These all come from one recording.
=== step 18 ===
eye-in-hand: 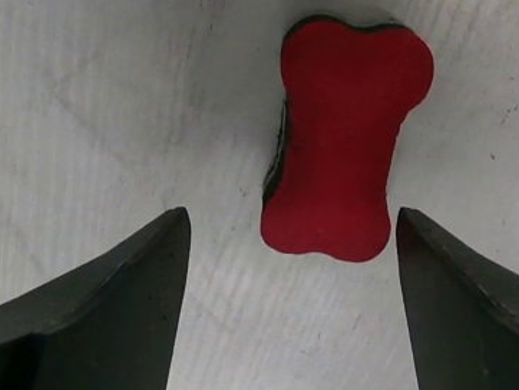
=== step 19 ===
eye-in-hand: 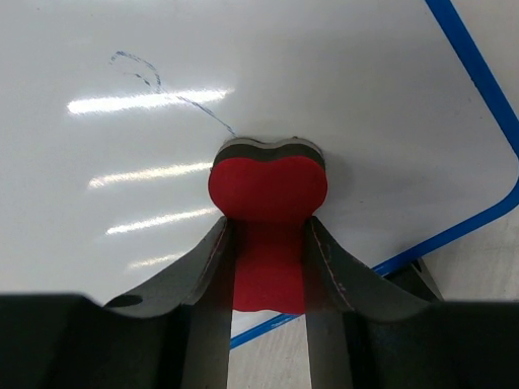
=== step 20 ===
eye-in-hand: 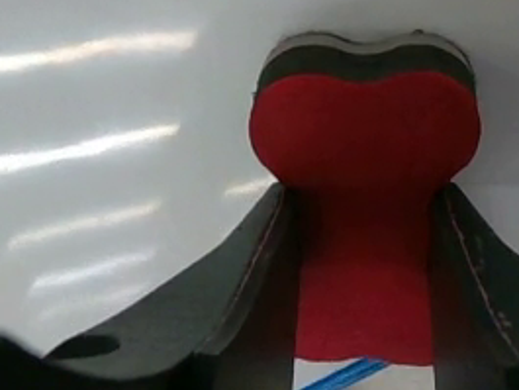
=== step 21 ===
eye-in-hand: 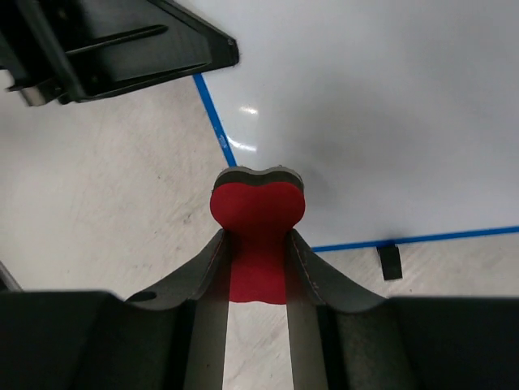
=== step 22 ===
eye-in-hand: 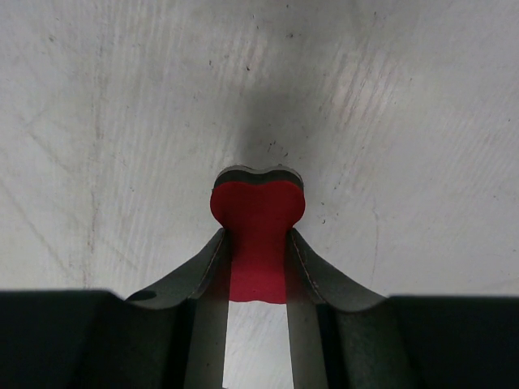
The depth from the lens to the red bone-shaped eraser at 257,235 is 14 cm.
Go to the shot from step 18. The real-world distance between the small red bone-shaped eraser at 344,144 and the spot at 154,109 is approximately 6 cm.
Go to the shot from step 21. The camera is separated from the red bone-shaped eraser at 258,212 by 13 cm.
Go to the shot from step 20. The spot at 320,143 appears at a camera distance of 13 cm.
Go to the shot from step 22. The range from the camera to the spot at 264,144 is 17 cm.
